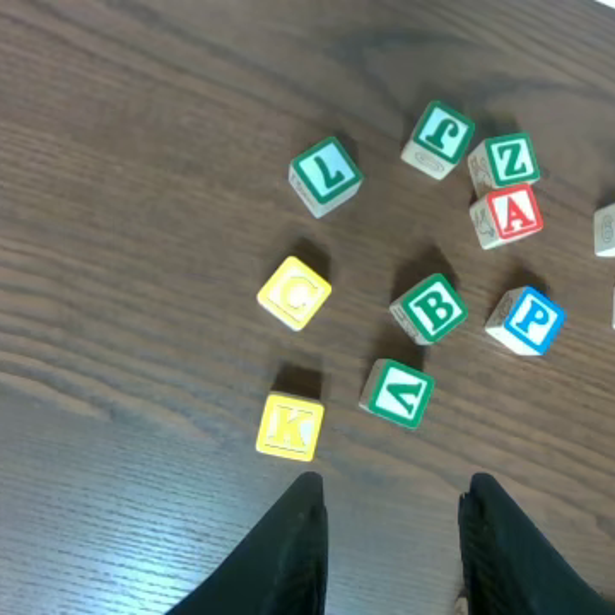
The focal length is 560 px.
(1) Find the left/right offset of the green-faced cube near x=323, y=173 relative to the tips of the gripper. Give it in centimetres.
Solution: About 3.7 cm left, I think.
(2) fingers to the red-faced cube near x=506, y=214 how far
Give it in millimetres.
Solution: I estimate 256 mm.
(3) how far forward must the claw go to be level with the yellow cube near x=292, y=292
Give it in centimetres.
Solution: 19.9 cm.
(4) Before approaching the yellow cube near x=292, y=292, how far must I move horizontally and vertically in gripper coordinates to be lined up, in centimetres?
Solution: It's 5.2 cm left and 5.1 cm down.
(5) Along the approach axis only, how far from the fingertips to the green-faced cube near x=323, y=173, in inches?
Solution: Still 9.3 in.
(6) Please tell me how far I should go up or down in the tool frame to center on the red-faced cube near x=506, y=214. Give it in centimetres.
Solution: Move the gripper 2.2 cm down.
